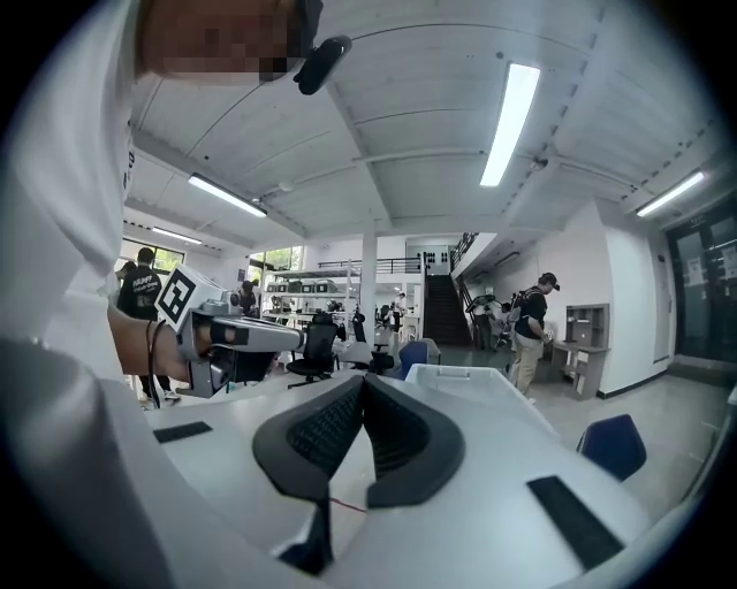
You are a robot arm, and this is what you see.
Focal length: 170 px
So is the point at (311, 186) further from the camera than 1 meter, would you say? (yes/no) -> Yes.
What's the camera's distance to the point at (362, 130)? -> 1.32 meters.
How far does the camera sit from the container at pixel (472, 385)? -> 0.75 meters.
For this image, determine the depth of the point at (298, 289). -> 3.09 meters.
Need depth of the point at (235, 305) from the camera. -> 0.21 meters.
